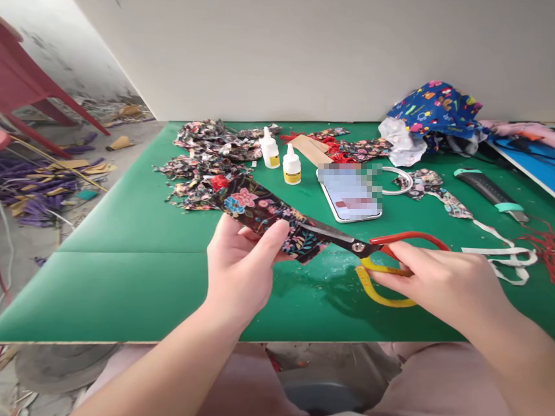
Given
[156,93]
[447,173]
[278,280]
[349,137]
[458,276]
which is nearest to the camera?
[458,276]

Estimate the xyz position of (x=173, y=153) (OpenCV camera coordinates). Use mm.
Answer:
(-210, -148, 461)

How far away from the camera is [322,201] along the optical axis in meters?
0.341

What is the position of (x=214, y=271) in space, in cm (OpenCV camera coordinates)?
(-4.6, 6.4, 16.0)

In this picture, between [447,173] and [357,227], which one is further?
[447,173]

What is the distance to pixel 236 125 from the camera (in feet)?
1.739

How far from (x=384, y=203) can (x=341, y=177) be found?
0.327ft

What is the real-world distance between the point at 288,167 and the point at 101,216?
1.026 ft

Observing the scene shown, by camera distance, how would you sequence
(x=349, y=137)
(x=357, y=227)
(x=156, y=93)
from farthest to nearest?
1. (x=156, y=93)
2. (x=349, y=137)
3. (x=357, y=227)

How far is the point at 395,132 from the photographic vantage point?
1.331ft

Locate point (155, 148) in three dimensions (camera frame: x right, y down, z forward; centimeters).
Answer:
(-25.1, -16.5, 47.6)

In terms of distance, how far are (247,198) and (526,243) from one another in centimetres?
40.2

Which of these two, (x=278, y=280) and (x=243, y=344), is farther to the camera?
(x=243, y=344)

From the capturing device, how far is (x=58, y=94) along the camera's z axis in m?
1.584

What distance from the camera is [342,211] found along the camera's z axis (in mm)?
316

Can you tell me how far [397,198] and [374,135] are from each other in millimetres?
245

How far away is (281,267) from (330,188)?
0.190 metres

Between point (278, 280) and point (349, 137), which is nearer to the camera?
point (278, 280)

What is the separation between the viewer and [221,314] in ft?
0.497

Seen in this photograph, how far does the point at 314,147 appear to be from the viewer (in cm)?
43.3

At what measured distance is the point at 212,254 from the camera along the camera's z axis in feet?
0.539

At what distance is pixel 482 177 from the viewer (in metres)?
0.326

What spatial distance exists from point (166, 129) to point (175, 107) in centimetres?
7.0
